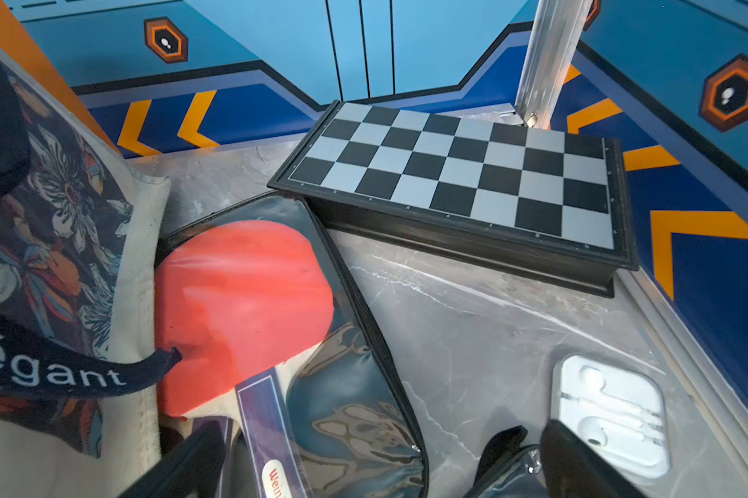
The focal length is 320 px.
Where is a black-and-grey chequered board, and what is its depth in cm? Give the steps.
Position in the image: (519, 178)
Edge pixels: (310, 146), (609, 194)
Apparent size = sqrt((609 - 310)^2 + (194 - 146)^2) = 303 px
True size ≈ 29.1 cm
Depth = focal length * true size / apparent size = 320 * 29.1 / 303 = 30.7 cm
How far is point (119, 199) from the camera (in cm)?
30.7
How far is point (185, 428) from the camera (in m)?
0.208
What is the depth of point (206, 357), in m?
0.229
